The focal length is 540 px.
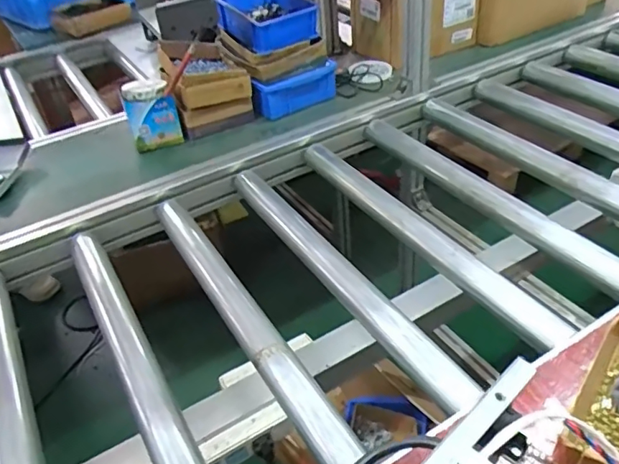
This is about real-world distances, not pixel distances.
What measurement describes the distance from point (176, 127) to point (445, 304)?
1.951 feet

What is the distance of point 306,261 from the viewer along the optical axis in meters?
0.783

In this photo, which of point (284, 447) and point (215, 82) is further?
point (284, 447)

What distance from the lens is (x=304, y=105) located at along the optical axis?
113.1 centimetres

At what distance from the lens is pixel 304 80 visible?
1.113 metres

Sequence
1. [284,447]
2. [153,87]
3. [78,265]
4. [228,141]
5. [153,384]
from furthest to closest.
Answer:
1. [284,447]
2. [228,141]
3. [153,87]
4. [78,265]
5. [153,384]

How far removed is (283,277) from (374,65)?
75.3 cm

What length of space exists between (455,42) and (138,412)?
1113 mm

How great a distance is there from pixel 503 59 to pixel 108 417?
131.5 cm

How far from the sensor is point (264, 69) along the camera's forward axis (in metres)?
1.067

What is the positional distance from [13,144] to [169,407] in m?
0.747

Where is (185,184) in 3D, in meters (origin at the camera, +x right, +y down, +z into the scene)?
(-0.219, -0.084, 0.955)

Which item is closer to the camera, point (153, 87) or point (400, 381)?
point (153, 87)

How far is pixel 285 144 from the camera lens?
40.95 inches

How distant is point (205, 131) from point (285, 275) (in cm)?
75.0

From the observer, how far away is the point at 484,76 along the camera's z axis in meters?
1.247

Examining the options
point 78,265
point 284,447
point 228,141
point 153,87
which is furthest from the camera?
point 284,447

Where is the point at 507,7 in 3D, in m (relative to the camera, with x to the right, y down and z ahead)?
(0.476, -0.540, 1.299)

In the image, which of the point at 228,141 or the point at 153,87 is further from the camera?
the point at 228,141

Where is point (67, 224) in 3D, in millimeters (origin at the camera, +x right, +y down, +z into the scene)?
(-397, -12, 887)

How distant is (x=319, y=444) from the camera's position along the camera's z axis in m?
0.575

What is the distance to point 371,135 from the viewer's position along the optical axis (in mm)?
1075

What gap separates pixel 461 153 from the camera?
90.51 inches
